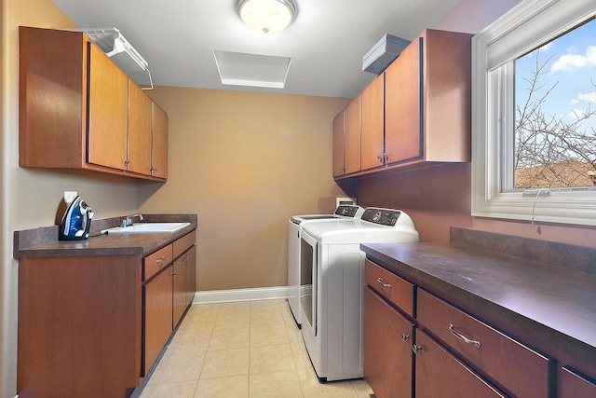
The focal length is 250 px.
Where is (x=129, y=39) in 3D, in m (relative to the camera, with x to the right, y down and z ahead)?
(-1.27, -1.21, 1.93)

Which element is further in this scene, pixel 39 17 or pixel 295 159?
pixel 295 159

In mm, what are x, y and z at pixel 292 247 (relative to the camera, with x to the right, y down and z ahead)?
(-51, 478, 2518)

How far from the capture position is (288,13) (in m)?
1.58

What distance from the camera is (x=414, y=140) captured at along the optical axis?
56.2 inches

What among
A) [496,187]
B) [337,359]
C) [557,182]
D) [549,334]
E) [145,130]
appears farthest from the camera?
[145,130]

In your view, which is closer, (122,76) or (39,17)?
(39,17)

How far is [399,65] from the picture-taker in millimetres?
1565

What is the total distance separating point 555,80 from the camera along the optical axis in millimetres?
1146

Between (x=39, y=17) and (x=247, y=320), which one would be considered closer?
(x=39, y=17)

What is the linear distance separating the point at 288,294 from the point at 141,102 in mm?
2295

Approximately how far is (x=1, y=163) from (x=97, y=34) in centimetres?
96

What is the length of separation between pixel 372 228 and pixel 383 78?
1032mm

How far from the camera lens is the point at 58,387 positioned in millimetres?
1330

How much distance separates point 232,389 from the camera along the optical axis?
157cm

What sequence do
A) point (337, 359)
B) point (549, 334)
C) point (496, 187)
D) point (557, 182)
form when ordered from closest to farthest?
point (549, 334) < point (557, 182) < point (496, 187) < point (337, 359)

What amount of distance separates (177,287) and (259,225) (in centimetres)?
107

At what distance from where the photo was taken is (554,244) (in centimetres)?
102

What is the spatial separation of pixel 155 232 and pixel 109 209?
0.63 meters

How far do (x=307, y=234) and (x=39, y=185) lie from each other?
166 cm

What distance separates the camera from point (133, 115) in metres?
2.00

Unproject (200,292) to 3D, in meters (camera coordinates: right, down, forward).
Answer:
(-1.07, 1.02, 2.79)

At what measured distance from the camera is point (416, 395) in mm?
1003
